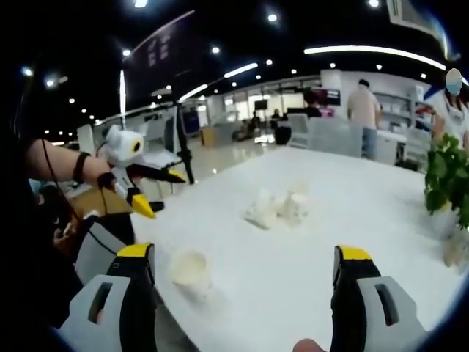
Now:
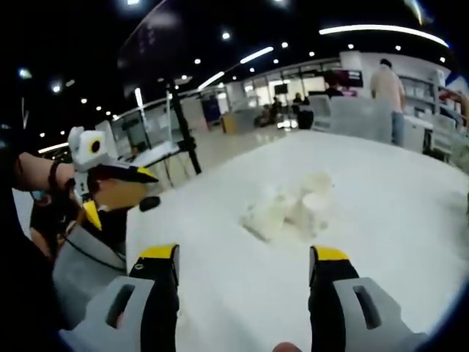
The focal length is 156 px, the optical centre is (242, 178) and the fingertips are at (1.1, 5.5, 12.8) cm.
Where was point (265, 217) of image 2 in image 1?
[265, 211]
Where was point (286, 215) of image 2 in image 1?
[277, 211]
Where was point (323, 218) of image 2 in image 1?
[305, 209]
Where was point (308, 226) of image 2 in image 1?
[294, 216]
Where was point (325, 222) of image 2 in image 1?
[306, 212]
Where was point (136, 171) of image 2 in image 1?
[167, 172]
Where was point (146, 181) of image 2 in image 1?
[175, 182]
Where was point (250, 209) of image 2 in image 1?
[254, 205]
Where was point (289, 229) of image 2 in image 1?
[280, 220]
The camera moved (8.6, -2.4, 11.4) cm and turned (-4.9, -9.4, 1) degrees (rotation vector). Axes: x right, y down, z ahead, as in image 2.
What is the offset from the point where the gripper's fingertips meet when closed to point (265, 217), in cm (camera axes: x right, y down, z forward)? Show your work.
In image 1: (265, 211)
Lens distortion: small
Corrected for the turn = (265, 211) rotated by (4.9, 9.4, -1) degrees = (292, 198)
Parallax in x = 292 - 265 = 27 px
Pixels from centre = 292 - 242 = 50 px
Depth = (focal length * move right - pixels from centre * move ahead) / parallax = (156 * 8.6 - 50 * 11.4) / 27 = (1341.6 - 570) / 27 = 771.6 / 27 = 28.6 cm
Right of the camera ≈ 4.4 cm
Down from the camera ≈ 7.4 cm
From the fingertips = (right, down, depth) - fingertips = (4.4, 7.4, 28.6) - (1.1, 5.5, 12.8) = (3.3, 1.9, 15.8) cm
Between the fingers? no
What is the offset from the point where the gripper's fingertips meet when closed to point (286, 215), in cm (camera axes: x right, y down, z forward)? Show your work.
In image 1: (277, 211)
Lens distortion: small
Corrected for the turn = (277, 211) rotated by (4.9, 9.4, -1) degrees = (305, 198)
Parallax in x = 305 - 286 = 19 px
Pixels from centre = 305 - 242 = 63 px
Depth = (focal length * move right - pixels from centre * move ahead) / parallax = (156 * 8.6 - 63 * 11.4) / 19 = (1341.6 - 718.2) / 19 = 623.4 / 19 = 32.8 cm
Right of the camera ≈ 9.6 cm
Down from the camera ≈ 8.2 cm
From the fingertips = (right, down, depth) - fingertips = (9.6, 8.2, 32.8) - (1.1, 5.5, 12.8) = (8.5, 2.7, 20.0) cm
Between the fingers? no
